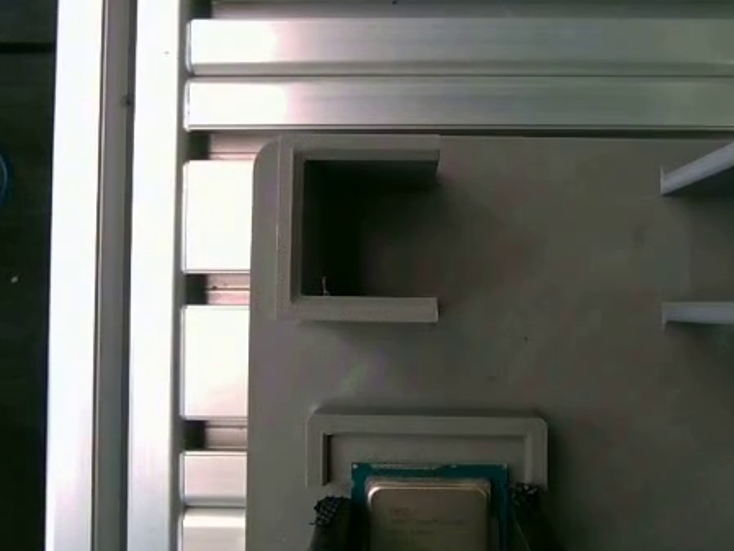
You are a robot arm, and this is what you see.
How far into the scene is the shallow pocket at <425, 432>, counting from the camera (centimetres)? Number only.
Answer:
16.0
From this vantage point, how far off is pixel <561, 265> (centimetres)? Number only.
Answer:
17.0
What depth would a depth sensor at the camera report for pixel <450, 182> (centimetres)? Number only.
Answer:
17.2
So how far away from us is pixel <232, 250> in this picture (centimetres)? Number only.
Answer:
18.2
